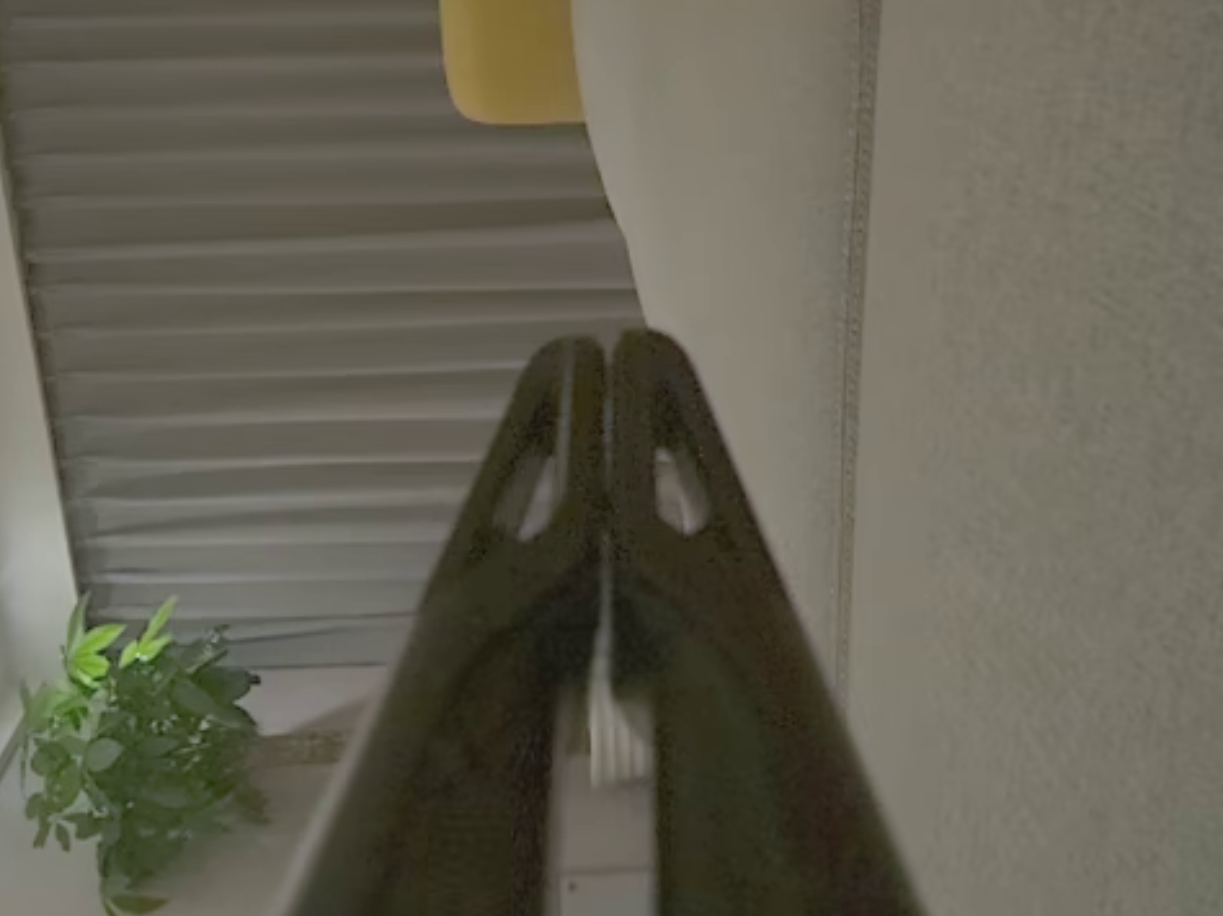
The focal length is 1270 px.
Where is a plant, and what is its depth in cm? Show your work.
Pixel: (140, 728)
Opposite edges: (37, 826), (226, 665)
Span in the image = √((226 - 37)² + (826 - 665)²) = 248 px
Real span ≈ 69.0 cm
Depth = focal length · real span / span in the image = 1270 · 69.0 / 248 = 353.3 cm
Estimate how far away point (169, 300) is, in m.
4.122
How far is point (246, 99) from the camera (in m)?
3.942
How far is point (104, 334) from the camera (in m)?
4.146
